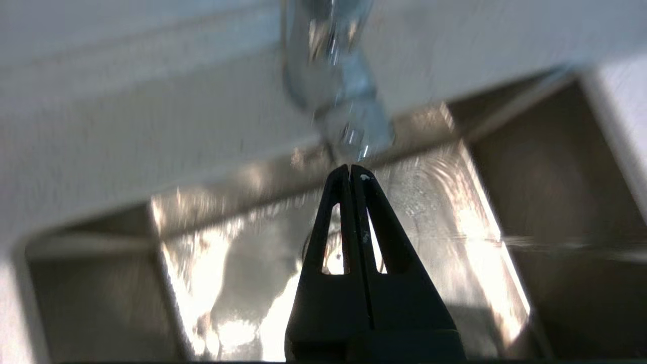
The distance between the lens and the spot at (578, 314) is fourteen inches.
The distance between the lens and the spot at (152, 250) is sixteen inches.
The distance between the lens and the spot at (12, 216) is nine inches.
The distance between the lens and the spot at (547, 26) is ten inches.
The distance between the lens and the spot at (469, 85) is ten inches.
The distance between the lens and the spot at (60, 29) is seven inches.
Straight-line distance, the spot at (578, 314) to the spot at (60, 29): twenty inches.
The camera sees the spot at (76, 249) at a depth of eleven inches.
